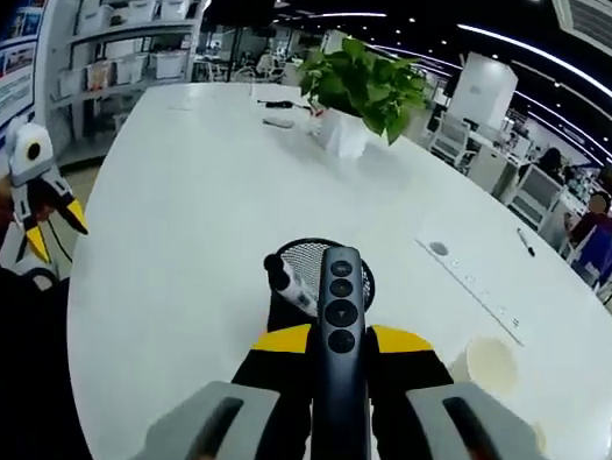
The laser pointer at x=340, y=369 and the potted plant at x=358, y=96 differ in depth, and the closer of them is the laser pointer.
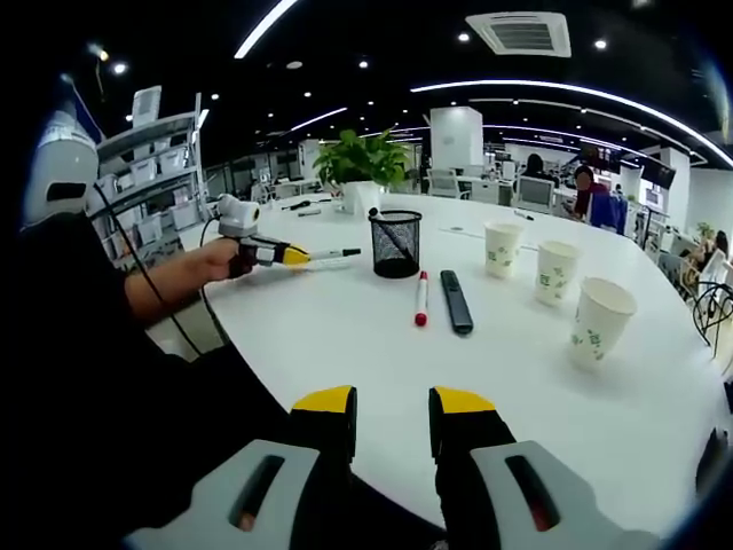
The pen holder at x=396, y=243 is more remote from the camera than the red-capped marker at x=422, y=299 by 2.2 inches.
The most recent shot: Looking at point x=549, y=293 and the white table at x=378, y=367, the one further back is point x=549, y=293.
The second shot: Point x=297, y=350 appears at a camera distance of 9.9 inches.
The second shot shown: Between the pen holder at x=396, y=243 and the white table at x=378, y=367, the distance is 8.2 inches.
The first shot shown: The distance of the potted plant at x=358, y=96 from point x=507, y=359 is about 22.1 inches.
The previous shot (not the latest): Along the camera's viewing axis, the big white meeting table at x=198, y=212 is 14.6 inches out.
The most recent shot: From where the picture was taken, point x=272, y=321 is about 11.8 inches away.
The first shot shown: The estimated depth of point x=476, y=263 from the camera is 15.9 inches.
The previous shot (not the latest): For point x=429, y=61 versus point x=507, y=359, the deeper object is point x=429, y=61.
